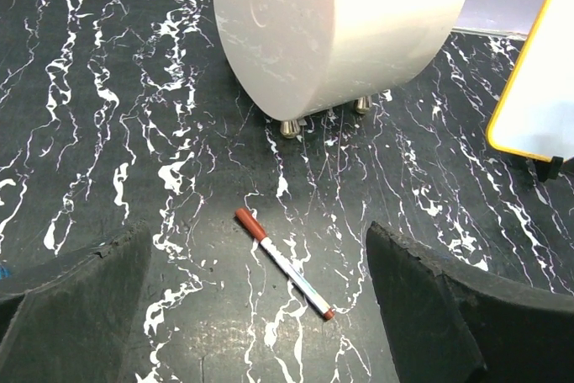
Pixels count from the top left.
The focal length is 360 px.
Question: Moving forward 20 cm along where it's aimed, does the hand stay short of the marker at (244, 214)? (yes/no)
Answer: No.

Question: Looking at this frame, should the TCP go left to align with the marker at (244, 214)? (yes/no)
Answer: Yes.

